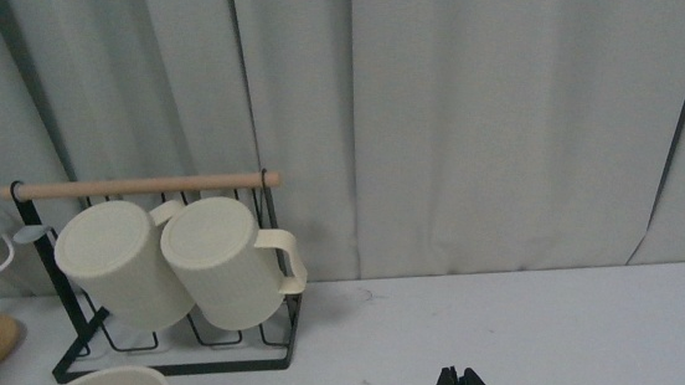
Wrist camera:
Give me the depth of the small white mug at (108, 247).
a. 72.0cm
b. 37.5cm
b
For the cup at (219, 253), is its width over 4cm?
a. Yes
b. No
a
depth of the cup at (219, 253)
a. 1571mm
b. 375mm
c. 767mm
b
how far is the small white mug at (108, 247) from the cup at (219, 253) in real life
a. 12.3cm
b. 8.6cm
b
